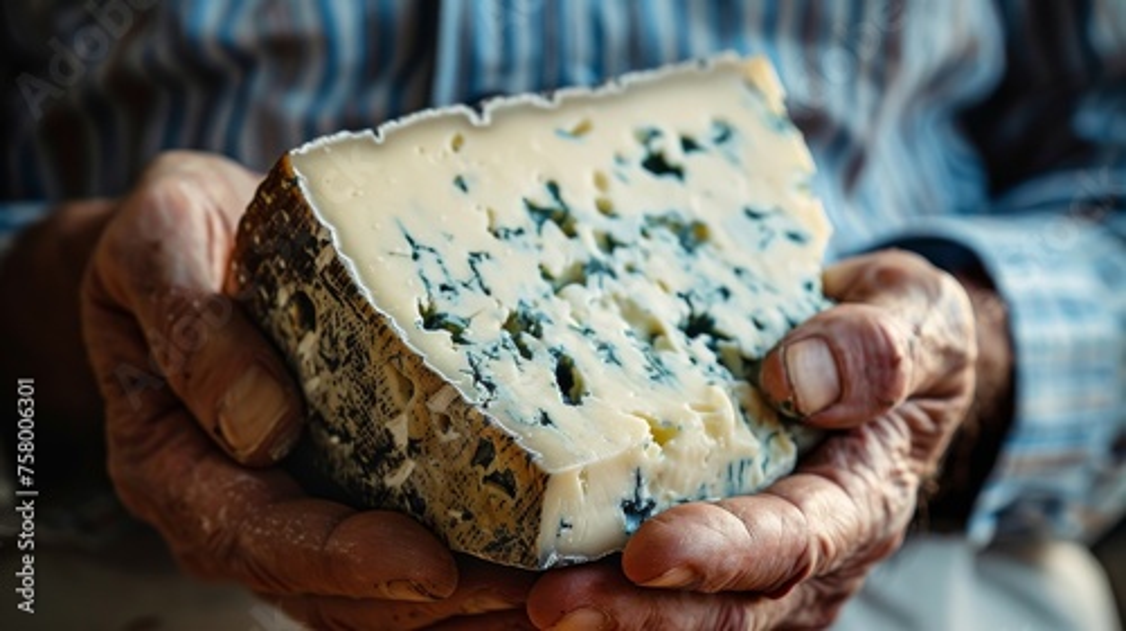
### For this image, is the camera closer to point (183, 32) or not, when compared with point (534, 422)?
No

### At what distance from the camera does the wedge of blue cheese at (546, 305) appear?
521 mm

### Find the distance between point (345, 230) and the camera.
503 mm

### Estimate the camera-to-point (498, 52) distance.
657 mm

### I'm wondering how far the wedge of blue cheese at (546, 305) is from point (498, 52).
156 mm

